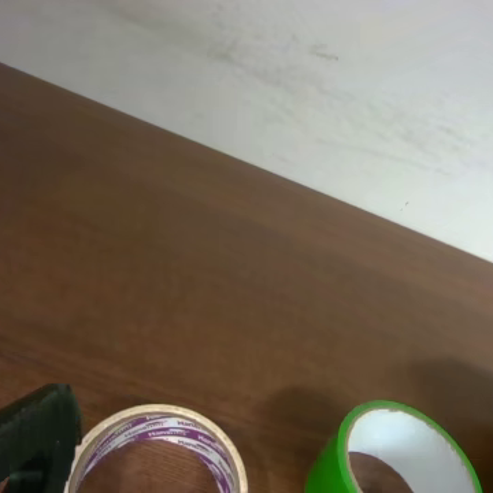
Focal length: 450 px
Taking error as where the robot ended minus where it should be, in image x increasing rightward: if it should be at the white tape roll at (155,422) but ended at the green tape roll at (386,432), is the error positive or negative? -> Positive.
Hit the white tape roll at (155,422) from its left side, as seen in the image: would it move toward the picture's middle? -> Yes.
